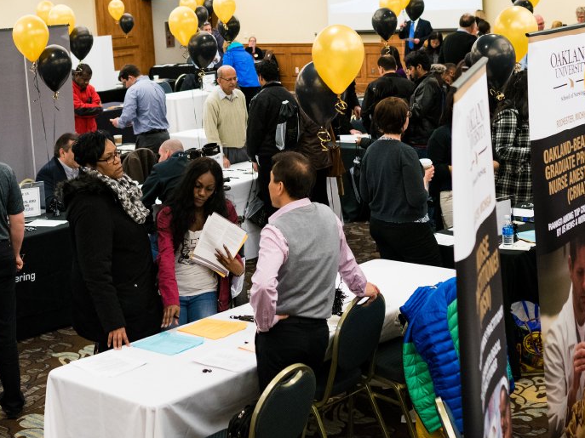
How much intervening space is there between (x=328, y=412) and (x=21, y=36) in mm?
3828

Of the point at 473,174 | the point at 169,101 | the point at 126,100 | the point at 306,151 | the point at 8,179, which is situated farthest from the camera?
the point at 169,101

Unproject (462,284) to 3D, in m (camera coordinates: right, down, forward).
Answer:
(0.39, 0.15, 2.45)

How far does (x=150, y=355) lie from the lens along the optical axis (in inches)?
156

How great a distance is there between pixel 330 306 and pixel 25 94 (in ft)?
14.6

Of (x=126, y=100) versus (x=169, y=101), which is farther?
(x=169, y=101)

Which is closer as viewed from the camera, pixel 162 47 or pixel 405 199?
pixel 405 199

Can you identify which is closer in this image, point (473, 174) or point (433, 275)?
point (473, 174)

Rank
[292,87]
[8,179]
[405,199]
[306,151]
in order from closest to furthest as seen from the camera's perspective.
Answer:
[8,179] < [405,199] < [306,151] < [292,87]

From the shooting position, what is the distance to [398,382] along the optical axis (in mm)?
4485

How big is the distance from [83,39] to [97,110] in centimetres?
115

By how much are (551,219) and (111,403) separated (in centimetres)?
158

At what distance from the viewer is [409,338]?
4119mm

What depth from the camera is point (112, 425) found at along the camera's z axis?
363 centimetres

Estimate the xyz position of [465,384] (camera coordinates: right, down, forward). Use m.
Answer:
(0.41, 0.40, 2.57)

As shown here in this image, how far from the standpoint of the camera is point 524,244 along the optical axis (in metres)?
5.27

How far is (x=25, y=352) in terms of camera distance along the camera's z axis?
599 cm

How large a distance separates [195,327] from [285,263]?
2.58ft

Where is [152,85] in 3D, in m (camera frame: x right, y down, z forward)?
(-1.20, -1.15, 9.11)

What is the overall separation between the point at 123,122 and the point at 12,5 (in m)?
11.0

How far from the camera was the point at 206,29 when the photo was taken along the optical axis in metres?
13.3

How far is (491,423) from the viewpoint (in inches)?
107

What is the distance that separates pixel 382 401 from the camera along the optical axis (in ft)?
16.1
